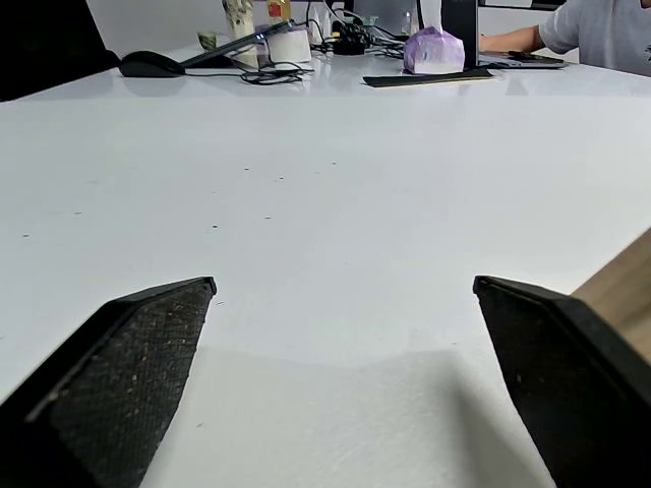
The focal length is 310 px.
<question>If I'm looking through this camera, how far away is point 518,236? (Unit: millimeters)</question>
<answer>Approximately 168 millimeters.</answer>
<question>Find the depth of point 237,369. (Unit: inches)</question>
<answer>The camera is 4.1 inches from point 237,369.</answer>
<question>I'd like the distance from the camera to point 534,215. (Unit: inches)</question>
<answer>About 7.3 inches.</answer>
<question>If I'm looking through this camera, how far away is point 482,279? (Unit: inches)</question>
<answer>The depth is 3.7 inches.</answer>
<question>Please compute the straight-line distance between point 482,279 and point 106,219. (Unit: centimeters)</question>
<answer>Roughly 19.5 centimeters in a straight line.</answer>
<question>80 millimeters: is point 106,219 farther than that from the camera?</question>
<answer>Yes.</answer>
